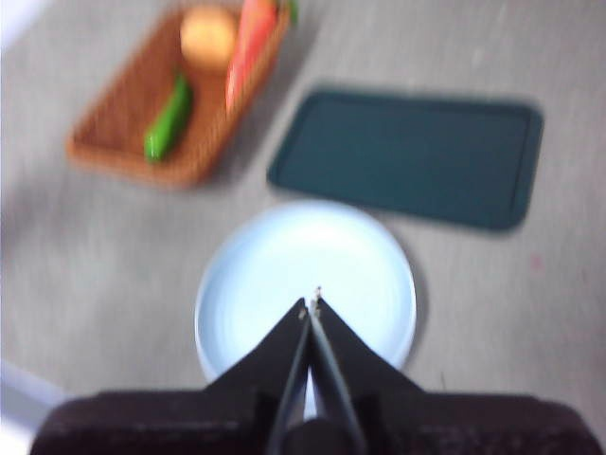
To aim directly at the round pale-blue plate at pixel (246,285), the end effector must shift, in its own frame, down.
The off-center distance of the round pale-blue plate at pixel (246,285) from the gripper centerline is 6.4 centimetres left.
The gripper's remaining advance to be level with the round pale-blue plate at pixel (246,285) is 27.0 centimetres.
